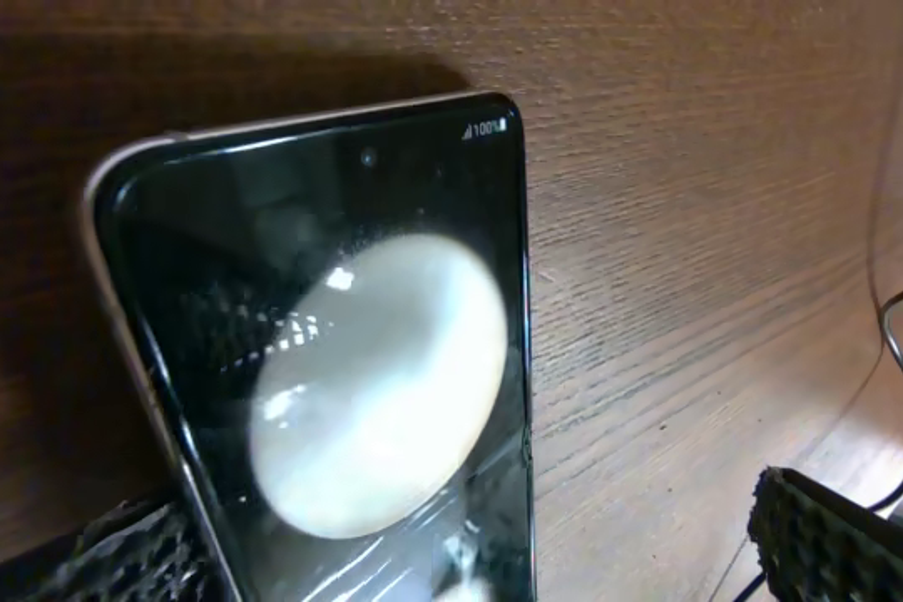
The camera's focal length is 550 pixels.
### Q: in the gripper frame, how should the end effector translate to align with the phone at (x=305, y=241), in centimeters? Answer in JSON. Use signs: + is right and down.
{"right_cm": -2.8, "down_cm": -4.7}

### Estimate how far from the lens the phone at (x=305, y=241) is. (in centimeters) Answer in JSON.
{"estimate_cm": 7.4}

